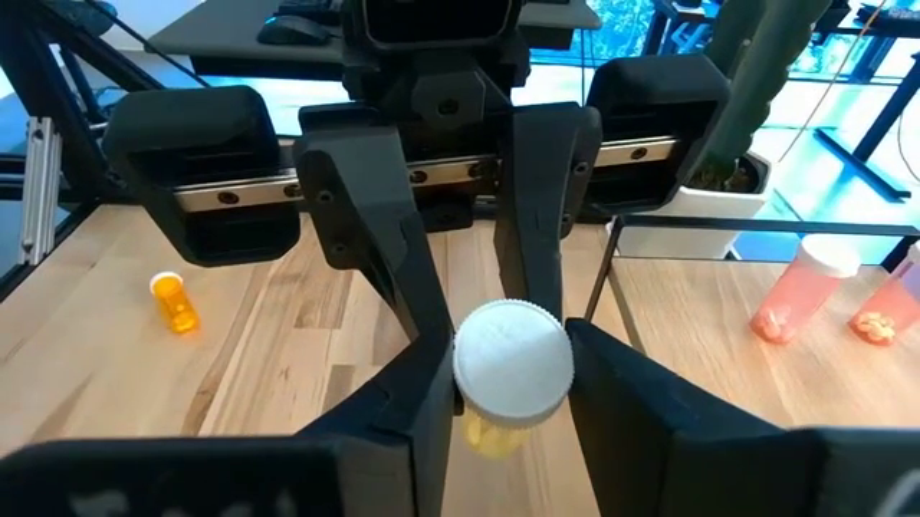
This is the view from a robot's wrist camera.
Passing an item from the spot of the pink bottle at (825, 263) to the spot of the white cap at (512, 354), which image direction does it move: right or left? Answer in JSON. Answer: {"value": "left"}
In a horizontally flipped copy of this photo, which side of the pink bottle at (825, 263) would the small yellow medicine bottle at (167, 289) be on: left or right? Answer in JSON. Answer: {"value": "right"}
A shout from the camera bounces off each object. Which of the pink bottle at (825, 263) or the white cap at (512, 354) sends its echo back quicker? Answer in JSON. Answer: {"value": "the white cap"}
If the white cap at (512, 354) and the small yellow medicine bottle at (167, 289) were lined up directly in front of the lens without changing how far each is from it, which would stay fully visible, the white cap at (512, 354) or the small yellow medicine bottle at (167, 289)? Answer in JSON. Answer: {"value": "the white cap"}
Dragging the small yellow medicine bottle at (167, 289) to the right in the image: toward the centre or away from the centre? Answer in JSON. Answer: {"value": "toward the centre"}
